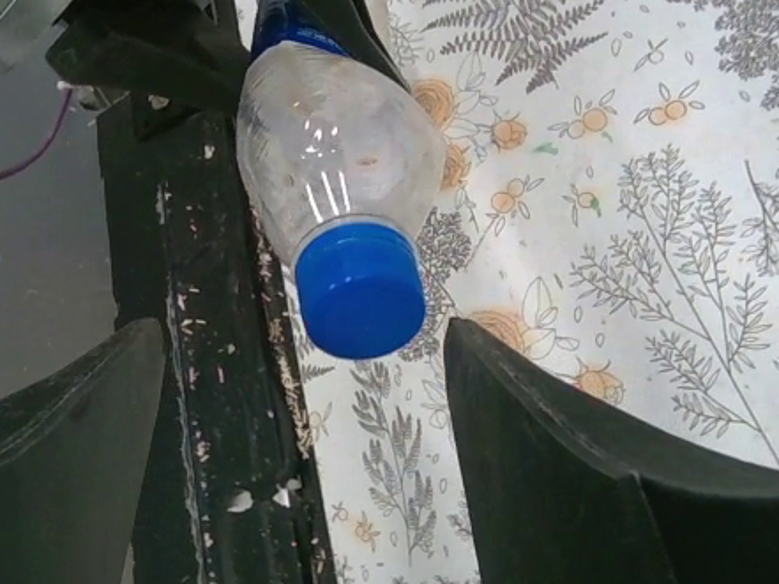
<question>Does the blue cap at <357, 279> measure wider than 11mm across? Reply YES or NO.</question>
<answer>YES</answer>
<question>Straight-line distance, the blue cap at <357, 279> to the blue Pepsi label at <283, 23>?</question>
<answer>The distance is about 4.5in.</answer>
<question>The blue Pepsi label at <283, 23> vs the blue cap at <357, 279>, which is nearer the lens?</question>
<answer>It looks like the blue cap is nearer.</answer>
